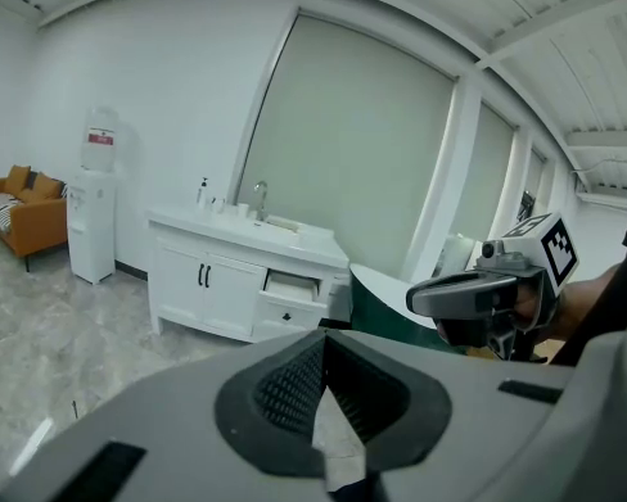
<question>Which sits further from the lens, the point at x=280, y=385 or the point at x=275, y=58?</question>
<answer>The point at x=275, y=58 sits farther back.</answer>
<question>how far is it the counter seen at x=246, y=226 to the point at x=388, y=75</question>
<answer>Approximately 1675 millimetres.</answer>
